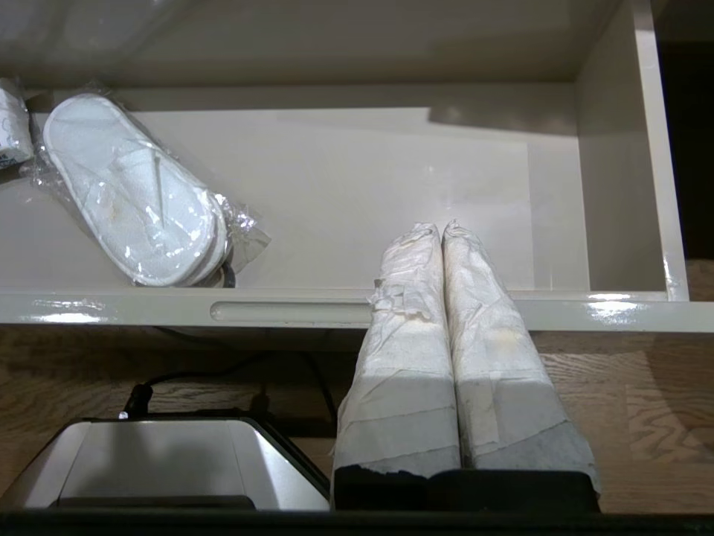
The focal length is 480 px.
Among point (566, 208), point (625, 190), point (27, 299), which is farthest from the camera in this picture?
point (566, 208)

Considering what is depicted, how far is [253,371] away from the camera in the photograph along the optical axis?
89.4 centimetres

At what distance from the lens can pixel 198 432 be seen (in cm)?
62.4

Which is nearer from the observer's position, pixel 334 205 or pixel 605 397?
pixel 334 205

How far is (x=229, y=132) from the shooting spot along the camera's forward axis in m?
0.56

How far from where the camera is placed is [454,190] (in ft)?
1.68

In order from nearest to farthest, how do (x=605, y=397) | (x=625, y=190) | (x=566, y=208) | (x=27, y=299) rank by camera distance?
(x=27, y=299) < (x=625, y=190) < (x=566, y=208) < (x=605, y=397)

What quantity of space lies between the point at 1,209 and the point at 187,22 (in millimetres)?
309

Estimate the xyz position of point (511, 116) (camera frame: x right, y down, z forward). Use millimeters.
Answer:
(175, -170, 524)

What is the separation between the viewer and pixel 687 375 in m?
0.81

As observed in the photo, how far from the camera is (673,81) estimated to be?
0.96 meters

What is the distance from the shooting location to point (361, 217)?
0.52m

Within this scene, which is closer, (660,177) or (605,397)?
(660,177)

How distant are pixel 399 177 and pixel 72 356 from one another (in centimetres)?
76.0

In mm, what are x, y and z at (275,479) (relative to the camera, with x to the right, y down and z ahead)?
(-98, 262, 600)

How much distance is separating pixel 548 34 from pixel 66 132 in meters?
0.52

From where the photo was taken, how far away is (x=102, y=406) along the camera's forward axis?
0.91 m

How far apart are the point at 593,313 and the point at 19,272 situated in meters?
0.58

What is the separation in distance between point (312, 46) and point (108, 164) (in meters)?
0.24

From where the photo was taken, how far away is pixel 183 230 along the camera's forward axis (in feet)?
1.59

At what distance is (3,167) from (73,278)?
0.15 m

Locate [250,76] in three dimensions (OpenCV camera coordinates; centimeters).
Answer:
(-11.8, -21.6, 55.4)

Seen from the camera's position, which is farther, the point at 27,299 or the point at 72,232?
the point at 72,232
